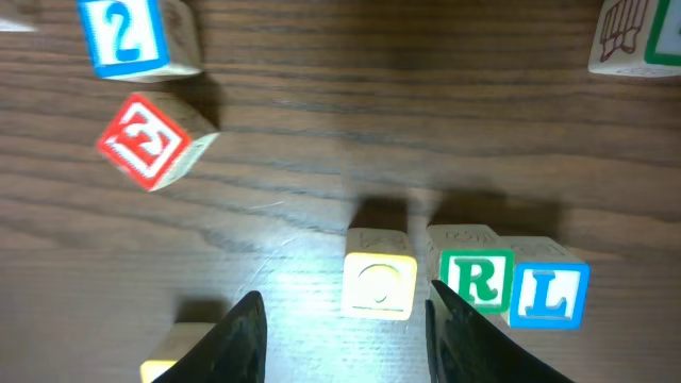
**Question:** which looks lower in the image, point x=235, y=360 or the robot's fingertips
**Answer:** point x=235, y=360

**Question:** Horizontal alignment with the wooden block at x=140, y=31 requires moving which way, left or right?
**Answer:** left

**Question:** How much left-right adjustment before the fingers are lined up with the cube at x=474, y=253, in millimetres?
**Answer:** right by 55 mm

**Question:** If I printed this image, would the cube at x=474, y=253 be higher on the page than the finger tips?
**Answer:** yes

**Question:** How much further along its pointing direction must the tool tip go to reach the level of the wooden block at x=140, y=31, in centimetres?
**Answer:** roughly 6.9 cm

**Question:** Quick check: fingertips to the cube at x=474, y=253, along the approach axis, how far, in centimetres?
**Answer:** roughly 4.5 cm

